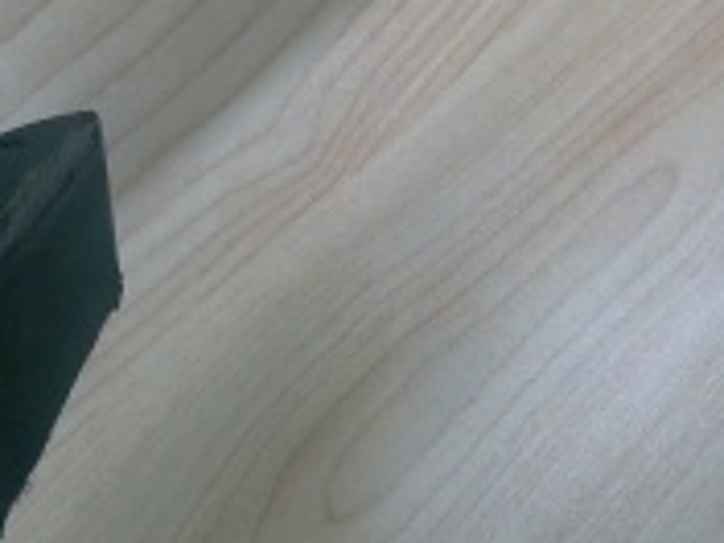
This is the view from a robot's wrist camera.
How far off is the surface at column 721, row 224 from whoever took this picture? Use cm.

19.4 cm.

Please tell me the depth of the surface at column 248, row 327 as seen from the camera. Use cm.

17.6 cm.

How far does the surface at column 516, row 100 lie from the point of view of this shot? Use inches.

7.6 in.

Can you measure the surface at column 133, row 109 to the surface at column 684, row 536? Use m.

0.140 m.

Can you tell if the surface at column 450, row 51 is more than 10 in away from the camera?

No.

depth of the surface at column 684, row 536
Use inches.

7.1 in.

